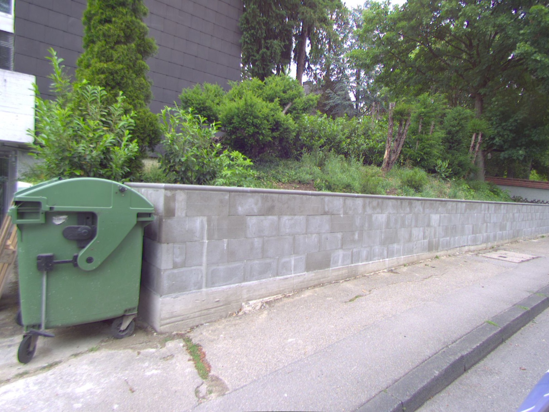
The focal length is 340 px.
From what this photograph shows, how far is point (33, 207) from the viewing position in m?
2.68

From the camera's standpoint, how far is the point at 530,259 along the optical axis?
7376 mm

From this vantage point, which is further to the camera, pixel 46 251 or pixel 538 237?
pixel 538 237

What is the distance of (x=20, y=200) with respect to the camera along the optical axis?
8.77ft

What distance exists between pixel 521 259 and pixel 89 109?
8633 millimetres

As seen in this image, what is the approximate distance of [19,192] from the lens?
8.59 feet

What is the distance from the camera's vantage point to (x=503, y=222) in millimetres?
9476

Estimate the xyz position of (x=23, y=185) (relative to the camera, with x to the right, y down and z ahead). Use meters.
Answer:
(-2.17, -0.17, 3.02)

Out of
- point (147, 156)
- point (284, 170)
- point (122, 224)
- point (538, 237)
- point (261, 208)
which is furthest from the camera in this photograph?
point (538, 237)

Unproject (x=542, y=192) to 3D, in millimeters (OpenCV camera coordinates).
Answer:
(15808, -749, 19535)

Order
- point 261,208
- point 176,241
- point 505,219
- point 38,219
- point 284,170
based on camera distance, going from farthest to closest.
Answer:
point 505,219, point 284,170, point 261,208, point 176,241, point 38,219

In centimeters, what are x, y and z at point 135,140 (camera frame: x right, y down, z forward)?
(-181, -82, 448)

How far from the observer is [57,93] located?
433 centimetres

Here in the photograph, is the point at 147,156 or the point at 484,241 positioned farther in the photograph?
the point at 484,241

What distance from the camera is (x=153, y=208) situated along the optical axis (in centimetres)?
323

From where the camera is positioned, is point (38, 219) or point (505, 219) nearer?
point (38, 219)

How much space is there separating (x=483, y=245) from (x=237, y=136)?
266 inches

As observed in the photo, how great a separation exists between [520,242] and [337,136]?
246 inches

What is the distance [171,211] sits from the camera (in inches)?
132

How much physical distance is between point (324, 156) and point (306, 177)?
5.00 ft

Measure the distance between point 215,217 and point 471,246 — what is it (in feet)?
23.3

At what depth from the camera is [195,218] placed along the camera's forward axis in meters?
3.54

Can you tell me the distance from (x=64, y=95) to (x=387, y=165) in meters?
8.80
